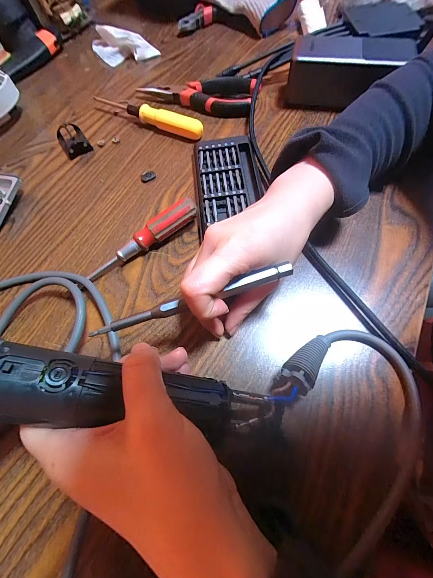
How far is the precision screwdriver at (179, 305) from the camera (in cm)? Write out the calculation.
Edge pixels: (90, 337), (293, 266)
Actual size across the view ≈ 14.0 cm
Size in the image = √((293 - 90)² + (337 - 266)²) = 215 px
Focal length ≈ 260 px
Distance = focal length · actual size / size in the image = 260 · 14.0 / 215 = 16.9 cm
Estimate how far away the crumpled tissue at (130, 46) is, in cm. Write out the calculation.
Edge pixels: (94, 40), (159, 56)
Actual size across the view ≈ 10.5 cm
Size in the image = √((159 - 94)² + (56 - 40)²) = 67 px
Distance = focal length · actual size / size in the image = 260 · 10.5 / 67 = 40.7 cm
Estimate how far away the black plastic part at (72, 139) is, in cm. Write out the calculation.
Edge pixels: (62, 124), (82, 155)
Actual size across the view ≈ 4.5 cm
Size in the image = √((82 - 62)² + (155 - 124)²) = 37 px
Distance = focal length · actual size / size in the image = 260 · 4.5 / 37 = 31.6 cm
